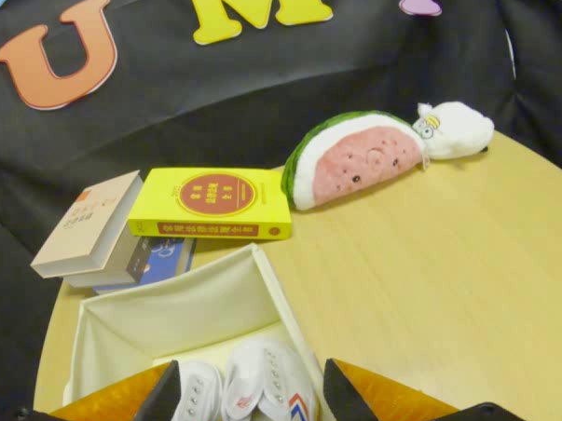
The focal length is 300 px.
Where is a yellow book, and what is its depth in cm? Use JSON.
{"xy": [197, 202], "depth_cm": 49.6}
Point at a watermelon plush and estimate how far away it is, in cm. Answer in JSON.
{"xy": [358, 151], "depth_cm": 48.2}
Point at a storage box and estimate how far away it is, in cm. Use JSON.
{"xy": [180, 319], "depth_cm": 29.6}
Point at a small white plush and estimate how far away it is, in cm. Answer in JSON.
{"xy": [454, 128], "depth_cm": 49.0}
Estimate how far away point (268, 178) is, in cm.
56.4
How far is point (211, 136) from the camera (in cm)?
71.9
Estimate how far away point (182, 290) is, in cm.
26.8
